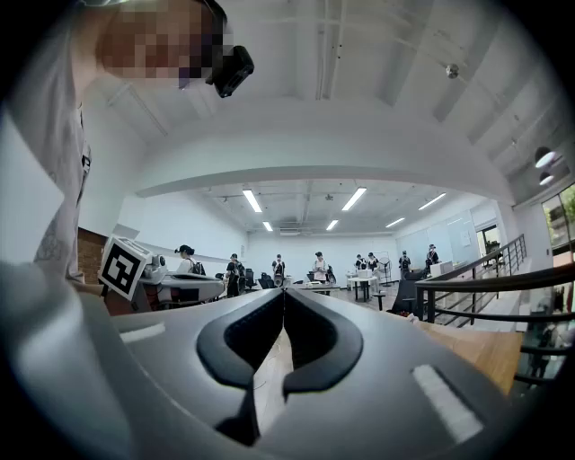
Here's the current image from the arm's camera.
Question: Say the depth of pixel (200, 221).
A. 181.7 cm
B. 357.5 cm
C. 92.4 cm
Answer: B

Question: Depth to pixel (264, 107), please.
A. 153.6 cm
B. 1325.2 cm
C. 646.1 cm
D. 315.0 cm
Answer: A

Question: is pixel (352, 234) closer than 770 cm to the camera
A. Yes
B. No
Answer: A

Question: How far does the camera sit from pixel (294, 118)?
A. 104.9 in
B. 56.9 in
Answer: B

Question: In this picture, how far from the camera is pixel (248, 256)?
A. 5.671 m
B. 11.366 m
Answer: A

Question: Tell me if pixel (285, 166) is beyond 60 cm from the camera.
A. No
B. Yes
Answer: B

